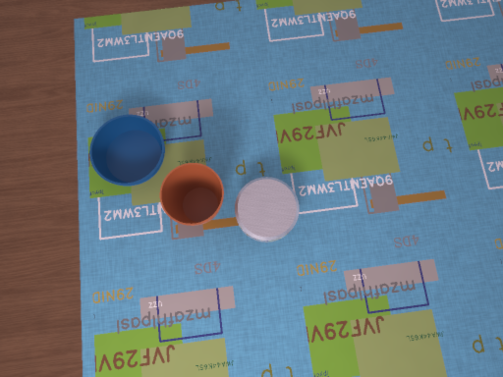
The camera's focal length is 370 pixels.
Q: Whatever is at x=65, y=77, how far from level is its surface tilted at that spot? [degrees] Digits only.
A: 0
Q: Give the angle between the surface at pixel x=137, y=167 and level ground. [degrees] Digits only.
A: 0
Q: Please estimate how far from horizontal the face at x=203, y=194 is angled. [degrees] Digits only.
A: 1
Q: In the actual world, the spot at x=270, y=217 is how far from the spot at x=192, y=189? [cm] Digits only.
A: 12
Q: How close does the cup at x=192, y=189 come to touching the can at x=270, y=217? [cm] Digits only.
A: 2
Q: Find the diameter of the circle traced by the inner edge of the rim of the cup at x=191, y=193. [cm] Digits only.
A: 7
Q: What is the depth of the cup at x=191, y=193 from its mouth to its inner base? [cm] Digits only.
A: 7
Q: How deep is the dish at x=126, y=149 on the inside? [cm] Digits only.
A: 3
